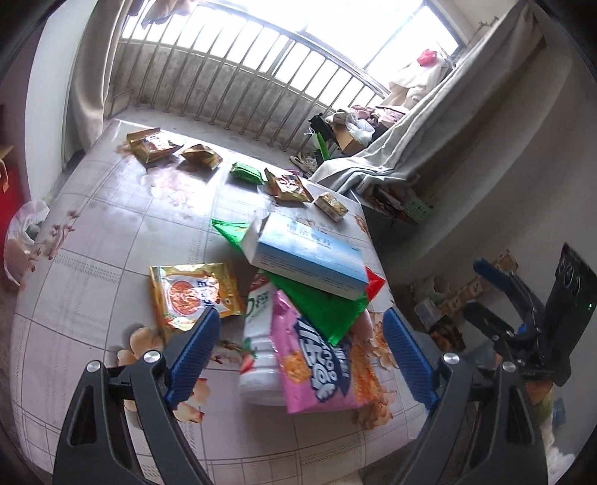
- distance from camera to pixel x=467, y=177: 1086 millimetres
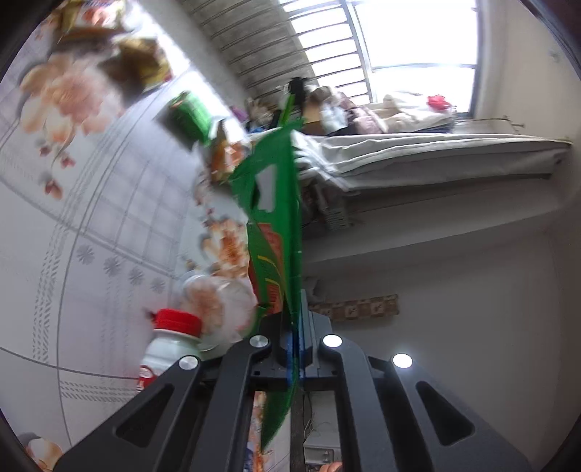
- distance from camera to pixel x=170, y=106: 190 millimetres
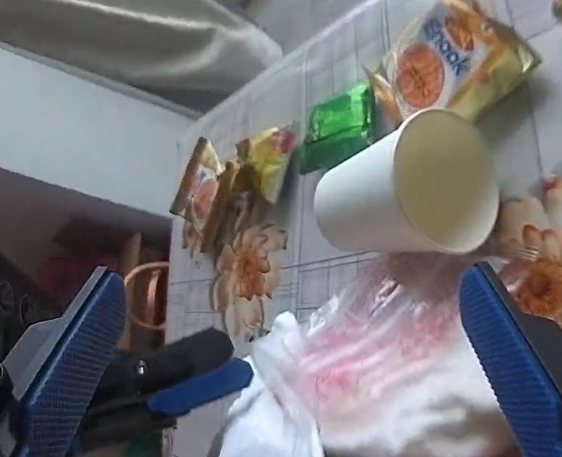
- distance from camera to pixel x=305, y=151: 376 millimetres
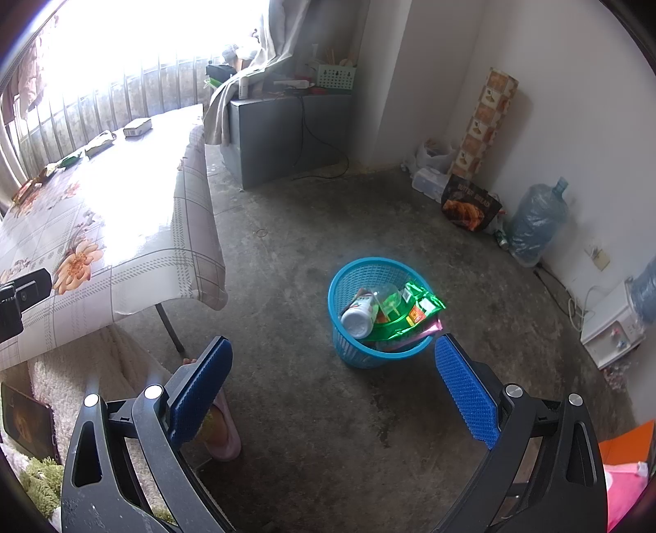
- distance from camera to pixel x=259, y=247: 847 millimetres
